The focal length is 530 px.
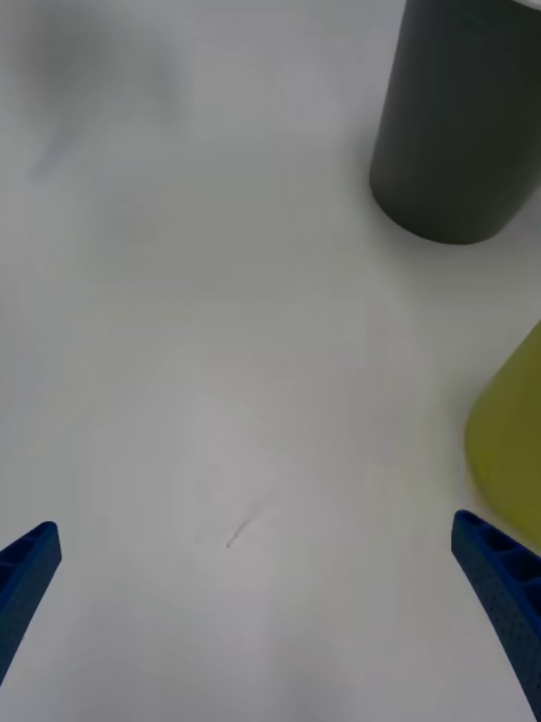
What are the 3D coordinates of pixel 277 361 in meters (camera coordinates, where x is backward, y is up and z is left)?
(-0.446, 0.000, -0.006)

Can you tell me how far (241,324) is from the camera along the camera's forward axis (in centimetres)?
45.8

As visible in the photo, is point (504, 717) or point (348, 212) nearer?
point (504, 717)

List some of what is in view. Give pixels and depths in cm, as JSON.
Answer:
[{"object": "gray bin", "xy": [473, 111], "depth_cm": 39.4}, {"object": "green bin", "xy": [540, 419], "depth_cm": 32.9}]

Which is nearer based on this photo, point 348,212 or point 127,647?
point 127,647

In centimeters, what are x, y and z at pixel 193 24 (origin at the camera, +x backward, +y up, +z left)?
(-65.1, 41.1, 9.4)

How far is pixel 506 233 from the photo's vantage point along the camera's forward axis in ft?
1.793

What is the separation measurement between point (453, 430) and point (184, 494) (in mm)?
224

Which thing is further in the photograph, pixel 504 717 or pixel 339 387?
pixel 339 387

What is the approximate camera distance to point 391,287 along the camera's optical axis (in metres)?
0.497

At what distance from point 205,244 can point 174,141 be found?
14.0 cm

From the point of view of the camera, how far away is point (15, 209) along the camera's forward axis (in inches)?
19.21

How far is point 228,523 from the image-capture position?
14.81 inches

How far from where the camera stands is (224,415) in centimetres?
41.5

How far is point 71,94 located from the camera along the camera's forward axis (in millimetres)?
569

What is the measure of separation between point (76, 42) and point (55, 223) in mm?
274

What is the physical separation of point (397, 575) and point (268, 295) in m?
0.253

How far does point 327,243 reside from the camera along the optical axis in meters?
0.513
